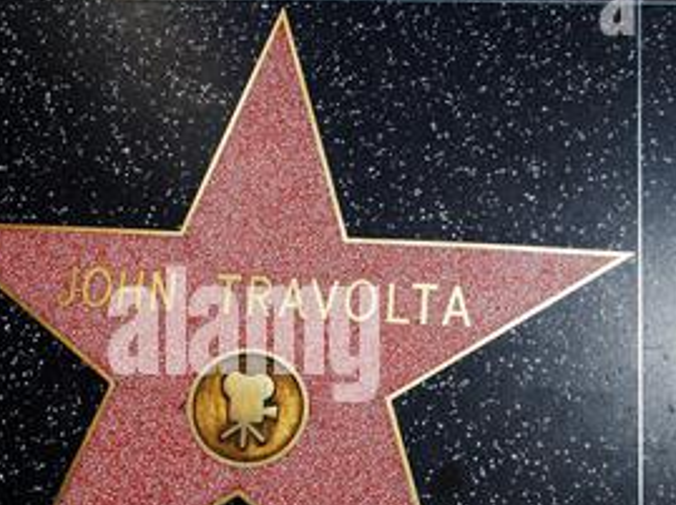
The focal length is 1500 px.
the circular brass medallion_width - 0.15 m
